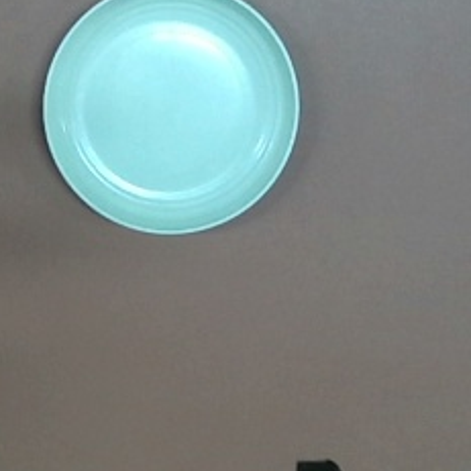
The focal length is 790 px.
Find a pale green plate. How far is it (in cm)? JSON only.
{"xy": [174, 82], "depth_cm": 62.1}
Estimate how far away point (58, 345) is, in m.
0.682
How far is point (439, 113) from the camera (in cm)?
62.9
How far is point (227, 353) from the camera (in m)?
0.679
